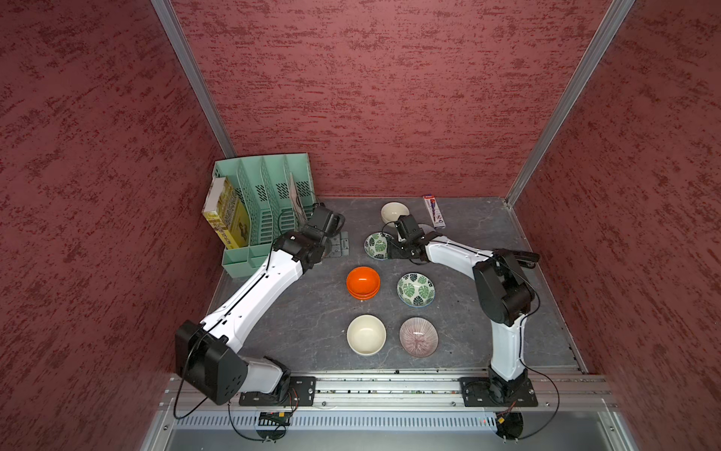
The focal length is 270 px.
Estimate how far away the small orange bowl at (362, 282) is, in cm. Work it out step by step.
True size ≈ 11.2 cm
Edge pixels: (346, 282), (379, 282)
Size in pixels = 379 - 346 = 33 px
Depth = focal length * true size / size in pixels = 270 * 11.2 / 33 = 91.6 cm
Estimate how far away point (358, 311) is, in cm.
90.6
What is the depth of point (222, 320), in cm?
42.6
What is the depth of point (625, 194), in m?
0.716
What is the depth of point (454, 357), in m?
0.820
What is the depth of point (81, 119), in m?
0.530
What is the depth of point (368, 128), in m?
0.997
